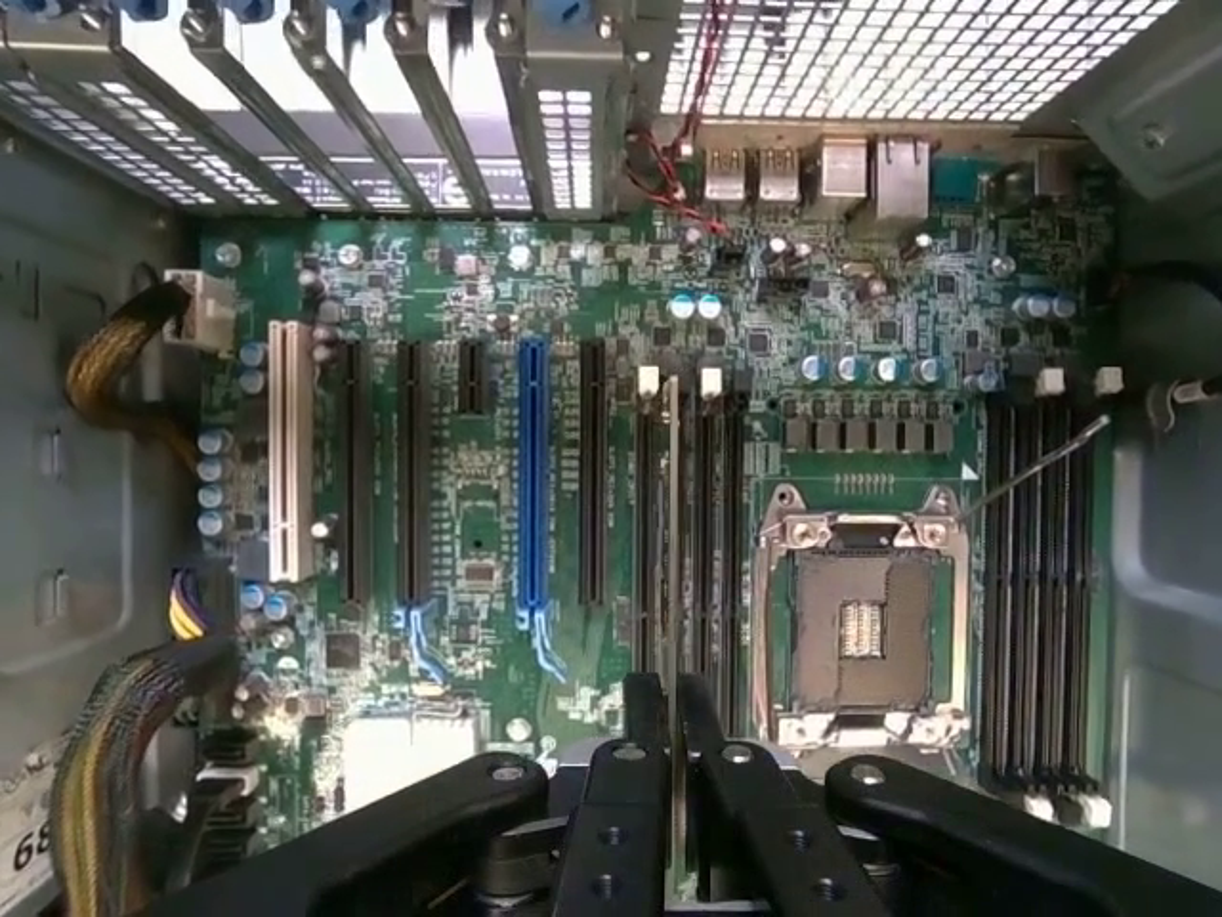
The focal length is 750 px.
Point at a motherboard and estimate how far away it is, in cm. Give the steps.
Pixel: (524, 463)
Endpoints: (200, 526), (1109, 470)
Size in the image = sqrt((1109 - 200)**2 + (526 - 470)**2) = 911 px
Real size ~ 31.7 cm
Distance = focal length * real size / size in the image = 750 * 31.7 / 911 = 26.1 cm
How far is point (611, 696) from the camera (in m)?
0.265
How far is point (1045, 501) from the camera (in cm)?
26.4
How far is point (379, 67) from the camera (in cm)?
16.1
